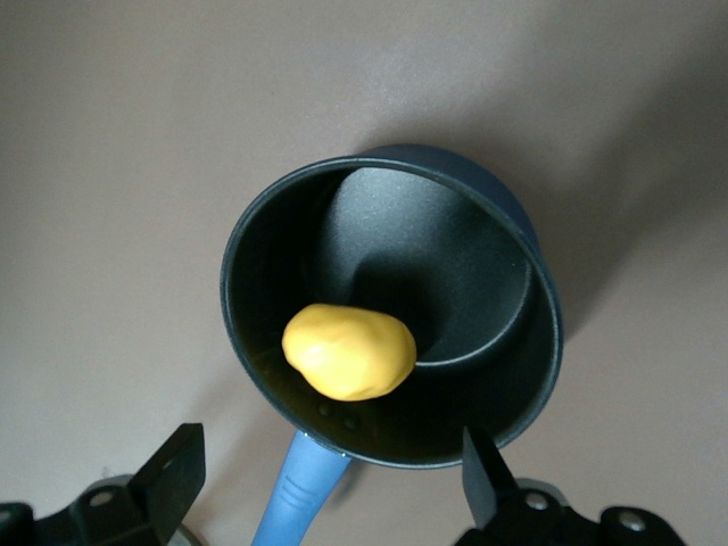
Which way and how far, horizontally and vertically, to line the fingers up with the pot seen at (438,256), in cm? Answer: 5.6cm right and 5.8cm up
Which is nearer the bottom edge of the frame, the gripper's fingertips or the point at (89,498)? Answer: the point at (89,498)
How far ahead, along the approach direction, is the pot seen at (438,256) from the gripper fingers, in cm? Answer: approximately 11.3cm
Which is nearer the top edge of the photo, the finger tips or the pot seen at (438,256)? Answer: the pot seen at (438,256)
